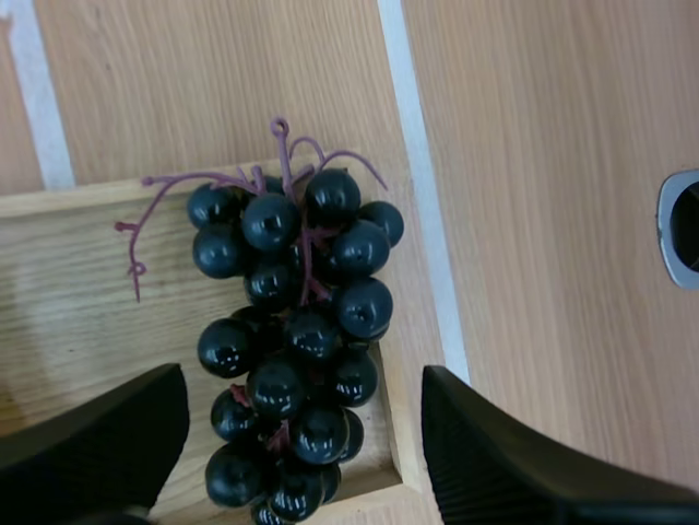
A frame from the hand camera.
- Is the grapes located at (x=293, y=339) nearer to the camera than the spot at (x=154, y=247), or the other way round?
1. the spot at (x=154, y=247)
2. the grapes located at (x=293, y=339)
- 2
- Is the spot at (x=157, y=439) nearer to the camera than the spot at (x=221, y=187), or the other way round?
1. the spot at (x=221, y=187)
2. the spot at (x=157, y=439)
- 2
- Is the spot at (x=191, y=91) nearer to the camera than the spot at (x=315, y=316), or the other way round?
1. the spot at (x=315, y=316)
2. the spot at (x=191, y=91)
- 1
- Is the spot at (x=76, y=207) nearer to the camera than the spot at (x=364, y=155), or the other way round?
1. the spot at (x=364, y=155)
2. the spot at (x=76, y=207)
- 2
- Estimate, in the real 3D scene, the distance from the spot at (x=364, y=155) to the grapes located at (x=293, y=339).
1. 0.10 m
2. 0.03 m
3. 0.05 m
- 1
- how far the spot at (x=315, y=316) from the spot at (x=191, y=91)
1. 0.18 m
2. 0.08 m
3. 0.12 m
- 3
